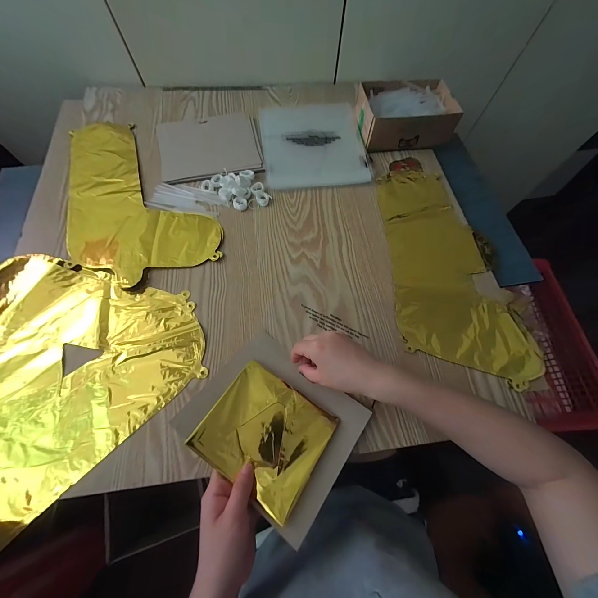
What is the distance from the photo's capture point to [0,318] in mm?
397

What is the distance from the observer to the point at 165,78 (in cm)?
61.8

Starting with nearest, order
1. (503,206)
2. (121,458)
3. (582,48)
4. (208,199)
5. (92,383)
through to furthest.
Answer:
1. (121,458)
2. (92,383)
3. (208,199)
4. (582,48)
5. (503,206)

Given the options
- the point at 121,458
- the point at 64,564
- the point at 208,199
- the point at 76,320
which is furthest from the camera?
the point at 64,564

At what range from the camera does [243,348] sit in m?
0.382

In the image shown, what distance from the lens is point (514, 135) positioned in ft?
3.759

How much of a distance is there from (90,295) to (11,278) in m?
0.131

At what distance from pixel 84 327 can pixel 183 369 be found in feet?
0.573

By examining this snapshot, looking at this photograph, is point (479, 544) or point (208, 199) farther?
point (479, 544)

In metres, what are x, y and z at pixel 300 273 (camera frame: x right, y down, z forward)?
(0.002, -0.043, 0.438)

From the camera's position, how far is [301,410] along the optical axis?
33.0 centimetres

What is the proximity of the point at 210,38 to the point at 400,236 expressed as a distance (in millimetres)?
591

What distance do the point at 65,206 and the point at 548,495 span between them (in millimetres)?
800

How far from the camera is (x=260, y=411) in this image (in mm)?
325

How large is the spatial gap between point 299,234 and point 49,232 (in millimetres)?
441

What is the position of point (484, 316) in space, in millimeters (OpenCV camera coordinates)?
(292, 27, 408)

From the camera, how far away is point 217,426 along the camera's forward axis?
12.12 inches

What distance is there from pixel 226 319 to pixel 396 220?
1.164 ft

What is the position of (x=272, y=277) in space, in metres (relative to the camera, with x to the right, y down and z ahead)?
(-0.044, -0.037, 0.433)

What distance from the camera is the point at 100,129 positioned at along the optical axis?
0.559 m

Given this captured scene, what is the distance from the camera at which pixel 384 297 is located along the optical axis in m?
0.424

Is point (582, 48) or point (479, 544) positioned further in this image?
point (582, 48)

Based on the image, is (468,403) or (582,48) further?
(582,48)
